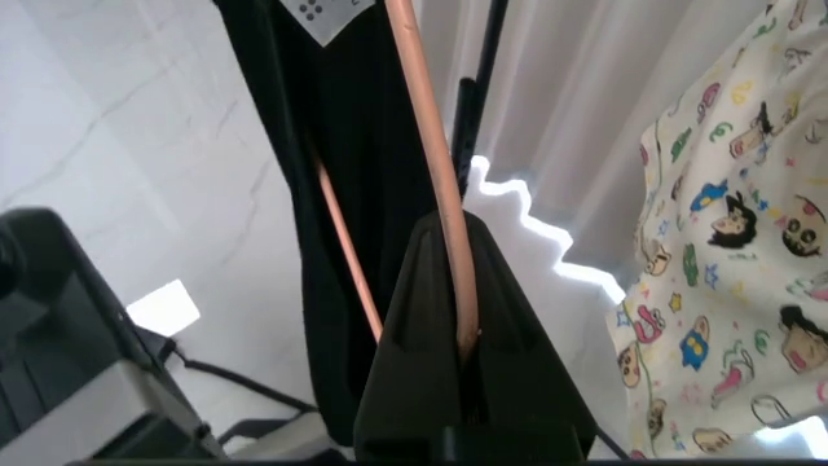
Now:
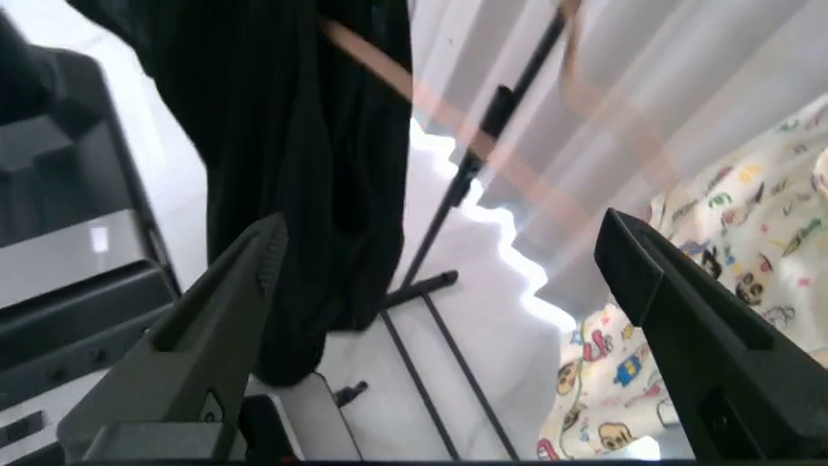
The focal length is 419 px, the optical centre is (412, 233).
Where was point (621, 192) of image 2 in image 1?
[625, 131]
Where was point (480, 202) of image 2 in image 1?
[489, 178]
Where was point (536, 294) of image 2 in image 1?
[565, 259]
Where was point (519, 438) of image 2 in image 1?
[595, 406]
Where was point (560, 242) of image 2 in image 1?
[579, 198]
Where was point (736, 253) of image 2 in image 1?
[767, 195]
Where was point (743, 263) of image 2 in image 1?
[779, 207]
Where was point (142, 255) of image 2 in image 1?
[147, 406]
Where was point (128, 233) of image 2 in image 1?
[127, 387]
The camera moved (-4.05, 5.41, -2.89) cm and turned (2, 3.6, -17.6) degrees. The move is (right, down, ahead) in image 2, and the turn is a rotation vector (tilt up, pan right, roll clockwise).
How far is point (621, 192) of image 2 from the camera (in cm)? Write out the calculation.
Match in image 1: (625, 131)
Lens distortion: small
Without the rotation = (625, 131) rotated by (-2, -3.6, 17.6) degrees = (610, 212)
Shift in y = 212 - 192 = 20 px
Pixels from centre = 212 - 233 = -21 px
Depth = (focal length * move down - pixels from centre * move ahead) / shift = (419 * 5.41 - (-21) * (-2.89)) / 20 = (2266.79 - 60.69) / 20 = 2206.1 / 20 = 110.3 cm
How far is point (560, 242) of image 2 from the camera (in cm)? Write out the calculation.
Match in image 1: (579, 198)
Lens distortion: small
Without the rotation = (579, 198) rotated by (-2, -3.6, 17.6) degrees = (550, 260)
Shift in y = 260 - 242 = 18 px
Pixels from centre = 260 - 233 = 27 px
Depth = (focal length * move down - pixels from centre * move ahead) / shift = (419 * 5.41 - 27 * (-2.89)) / 18 = (2266.79 - (-78.03)) / 18 = 2344.82 / 18 = 130.3 cm
